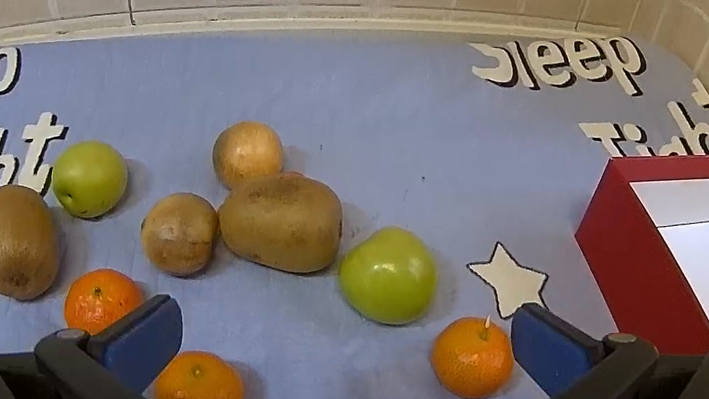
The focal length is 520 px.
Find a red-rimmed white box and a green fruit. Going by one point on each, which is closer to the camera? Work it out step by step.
Red-rimmed white box: pixel (696, 247), depth ≈ 31.6 cm
Green fruit: pixel (387, 276), depth ≈ 25.0 cm
Comparison: 25.0 < 31.6
Answer: green fruit
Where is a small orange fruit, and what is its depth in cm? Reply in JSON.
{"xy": [101, 295], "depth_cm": 22.6}
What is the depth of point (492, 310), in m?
0.28
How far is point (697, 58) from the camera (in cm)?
40.6
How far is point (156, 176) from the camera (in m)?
0.33
